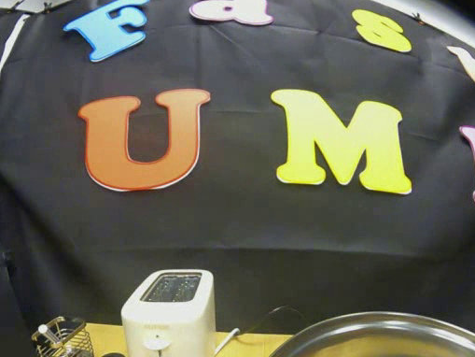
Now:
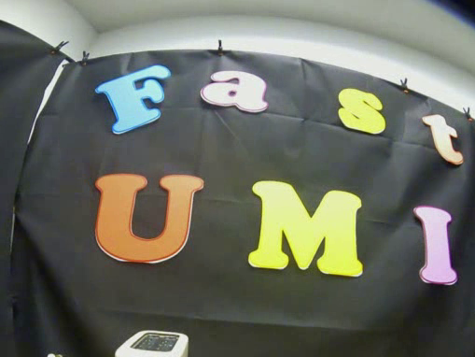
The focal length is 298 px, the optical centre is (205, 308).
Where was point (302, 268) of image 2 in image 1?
[343, 184]
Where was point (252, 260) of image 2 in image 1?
[281, 175]
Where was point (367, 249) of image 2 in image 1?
[414, 165]
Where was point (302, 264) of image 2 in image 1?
[342, 178]
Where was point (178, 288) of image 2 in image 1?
[194, 214]
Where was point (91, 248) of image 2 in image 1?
[84, 182]
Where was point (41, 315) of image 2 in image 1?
[39, 264]
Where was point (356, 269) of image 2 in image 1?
[405, 186]
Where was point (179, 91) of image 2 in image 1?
[163, 13]
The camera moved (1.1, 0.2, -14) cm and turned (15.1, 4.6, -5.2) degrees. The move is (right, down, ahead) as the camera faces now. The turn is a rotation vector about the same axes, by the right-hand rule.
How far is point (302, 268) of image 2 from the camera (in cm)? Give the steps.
Same point in image 1: (343, 184)
Lens distortion: too large to triangulate
Estimated depth: about 80.4 cm
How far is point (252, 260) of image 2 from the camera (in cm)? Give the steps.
Same point in image 1: (281, 175)
Lens distortion: too large to triangulate
Estimated depth: about 81.0 cm
